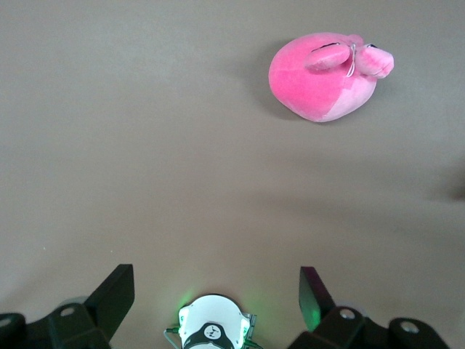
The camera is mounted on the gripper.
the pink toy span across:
162 millimetres
